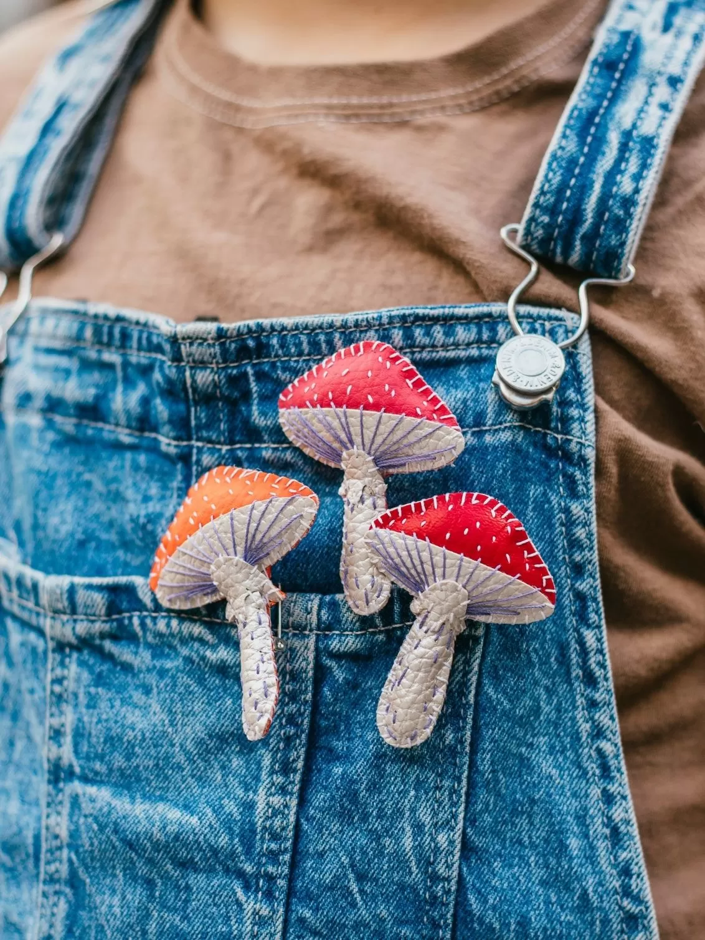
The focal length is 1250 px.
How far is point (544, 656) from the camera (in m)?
0.38
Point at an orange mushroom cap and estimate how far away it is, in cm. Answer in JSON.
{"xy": [219, 504], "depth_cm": 37.6}
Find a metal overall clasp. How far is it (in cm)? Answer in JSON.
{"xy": [537, 352], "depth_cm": 38.9}
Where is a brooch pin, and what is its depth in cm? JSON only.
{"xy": [367, 444], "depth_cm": 37.5}
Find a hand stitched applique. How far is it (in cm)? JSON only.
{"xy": [236, 566], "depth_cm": 37.6}
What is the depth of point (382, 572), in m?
0.37
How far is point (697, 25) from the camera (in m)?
0.42
